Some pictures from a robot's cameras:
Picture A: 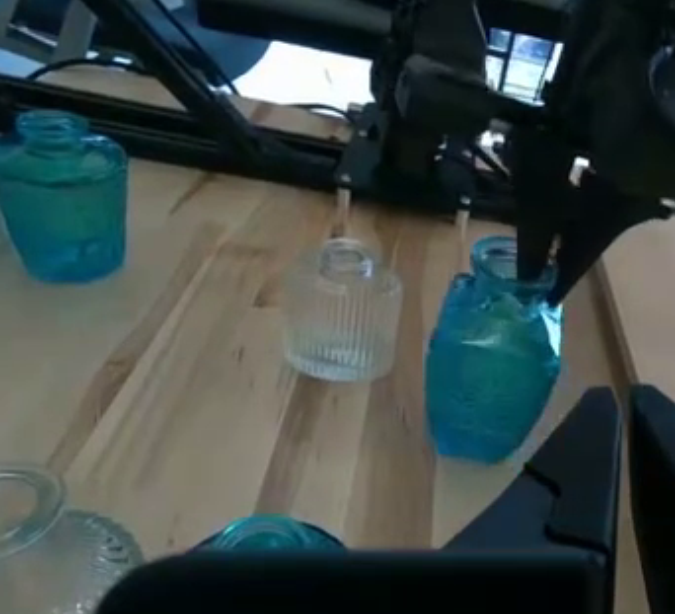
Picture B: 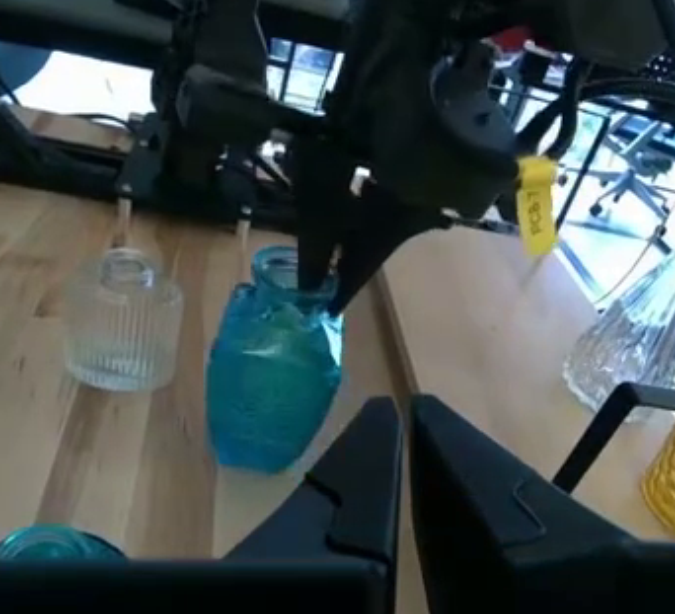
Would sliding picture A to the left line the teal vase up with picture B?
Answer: Yes
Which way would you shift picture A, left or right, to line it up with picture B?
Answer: Left
